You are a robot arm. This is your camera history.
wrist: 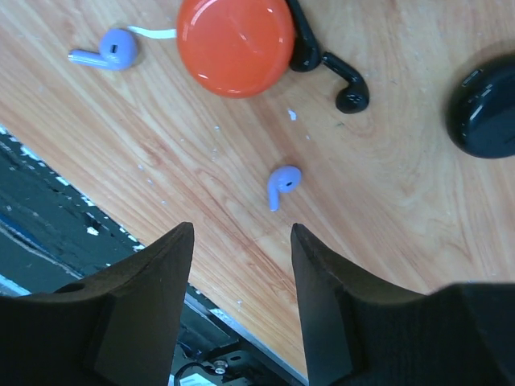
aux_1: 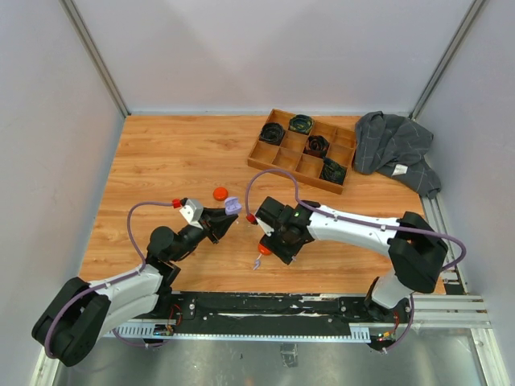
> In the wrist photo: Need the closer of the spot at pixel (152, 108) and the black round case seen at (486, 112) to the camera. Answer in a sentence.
That's the black round case seen at (486, 112).
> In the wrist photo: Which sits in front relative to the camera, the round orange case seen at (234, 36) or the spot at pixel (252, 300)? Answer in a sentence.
That would be the round orange case seen at (234, 36).
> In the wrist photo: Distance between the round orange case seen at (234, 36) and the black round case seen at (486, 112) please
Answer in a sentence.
The distance is about 4.6 inches.
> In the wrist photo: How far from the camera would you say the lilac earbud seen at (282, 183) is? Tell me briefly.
Somewhere near 7.0 inches.
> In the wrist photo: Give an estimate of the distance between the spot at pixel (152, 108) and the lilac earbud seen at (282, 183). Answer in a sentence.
They're about 3.2 inches apart.
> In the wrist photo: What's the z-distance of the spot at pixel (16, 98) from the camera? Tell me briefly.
Looks like 6.4 inches.
